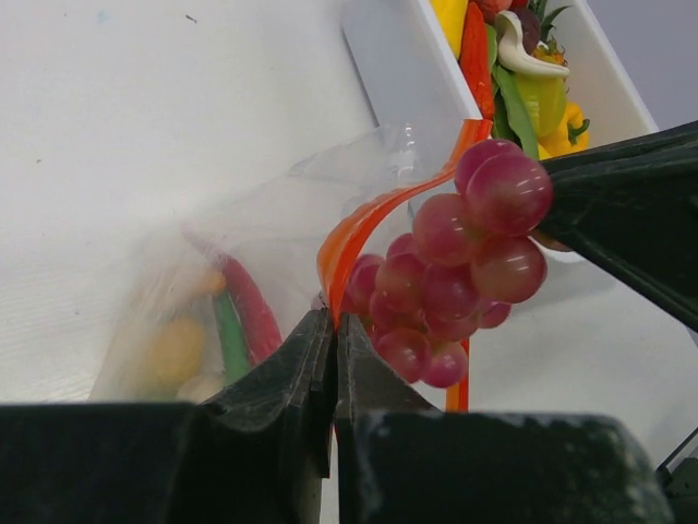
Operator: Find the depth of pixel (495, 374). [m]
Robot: 0.485
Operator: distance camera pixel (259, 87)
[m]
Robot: 0.491
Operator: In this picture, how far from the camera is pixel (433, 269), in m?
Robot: 0.139
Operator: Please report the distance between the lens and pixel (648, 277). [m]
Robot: 0.116
